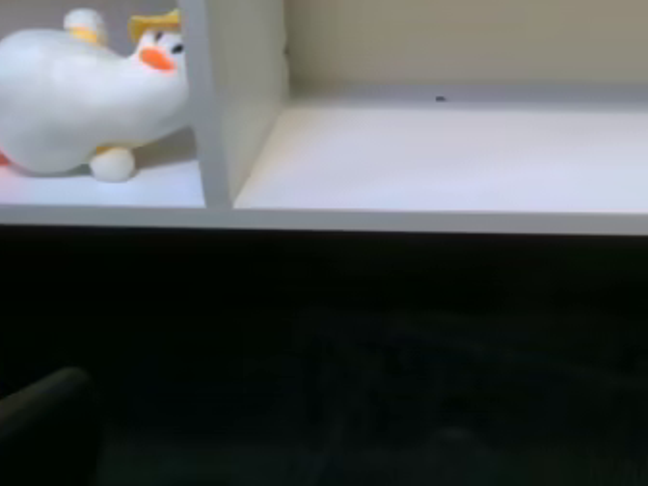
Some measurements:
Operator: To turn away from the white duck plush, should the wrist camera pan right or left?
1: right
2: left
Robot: 1
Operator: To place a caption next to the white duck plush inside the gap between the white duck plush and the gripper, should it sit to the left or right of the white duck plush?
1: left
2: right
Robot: 2
